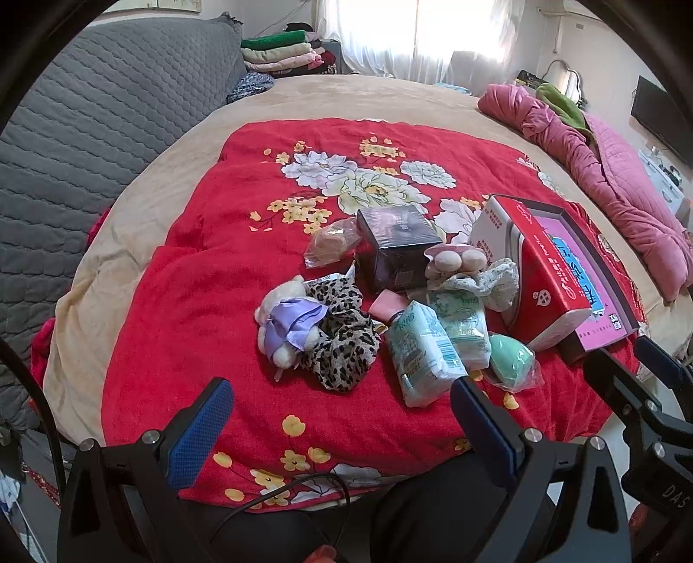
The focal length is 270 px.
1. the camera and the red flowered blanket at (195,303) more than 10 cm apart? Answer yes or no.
Yes.
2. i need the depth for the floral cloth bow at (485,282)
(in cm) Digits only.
20.0
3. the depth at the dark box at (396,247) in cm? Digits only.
25.3
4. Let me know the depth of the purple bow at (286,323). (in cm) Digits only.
20.1
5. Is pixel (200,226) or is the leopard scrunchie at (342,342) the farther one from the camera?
pixel (200,226)
